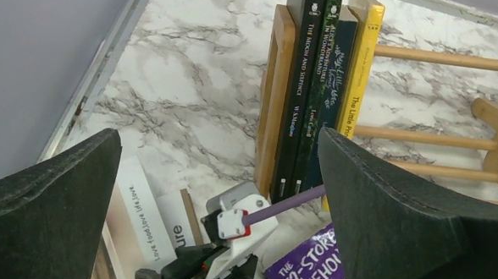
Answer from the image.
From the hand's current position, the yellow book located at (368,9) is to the right.
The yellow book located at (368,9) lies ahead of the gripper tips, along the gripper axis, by 169 millimeters.
